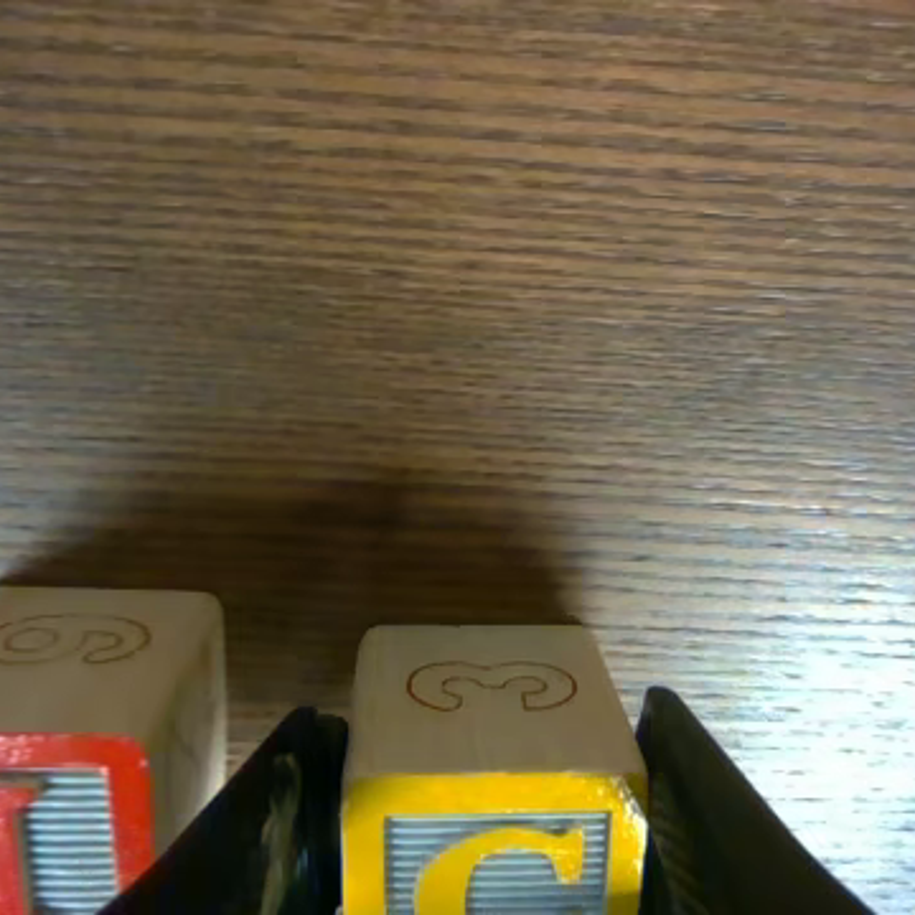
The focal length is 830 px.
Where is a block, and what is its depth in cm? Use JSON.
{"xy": [496, 771], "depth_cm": 7.4}
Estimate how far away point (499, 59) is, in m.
0.088
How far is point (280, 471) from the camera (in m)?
0.100
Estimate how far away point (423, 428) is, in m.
0.099
